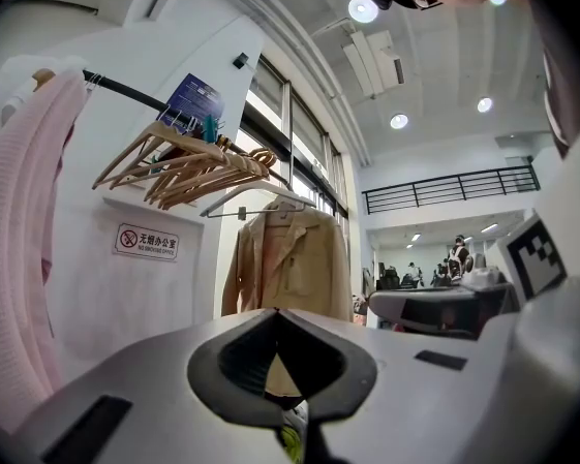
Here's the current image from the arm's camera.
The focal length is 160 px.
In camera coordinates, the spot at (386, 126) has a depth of 3.68 m.
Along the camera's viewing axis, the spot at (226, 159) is 0.23 m out.
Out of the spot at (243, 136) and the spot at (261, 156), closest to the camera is the spot at (261, 156).
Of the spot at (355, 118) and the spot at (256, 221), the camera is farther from the spot at (355, 118).
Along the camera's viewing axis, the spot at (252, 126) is 1.40 m out.
